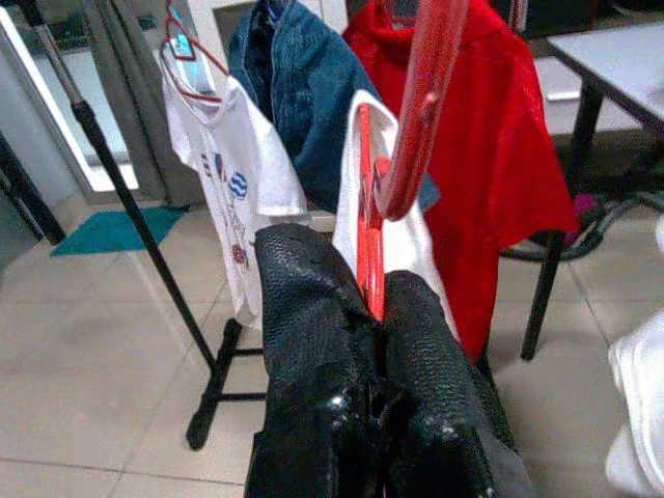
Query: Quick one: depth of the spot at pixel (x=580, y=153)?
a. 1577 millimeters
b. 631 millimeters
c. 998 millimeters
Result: b. 631 millimeters
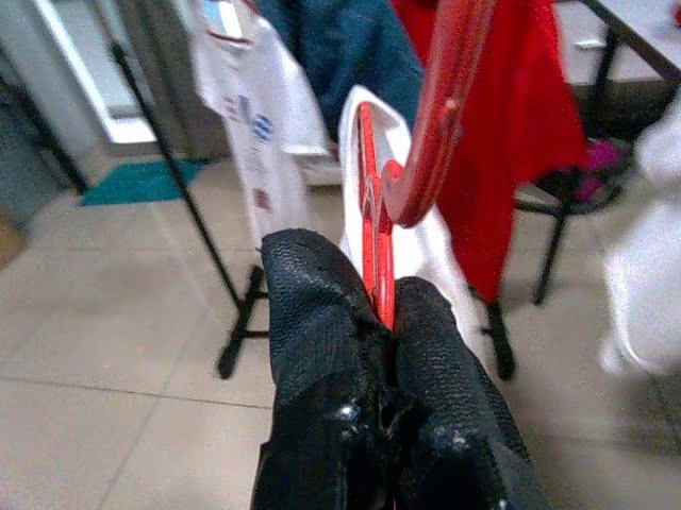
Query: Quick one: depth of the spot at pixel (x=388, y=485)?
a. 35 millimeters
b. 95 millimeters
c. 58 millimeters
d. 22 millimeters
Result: c. 58 millimeters
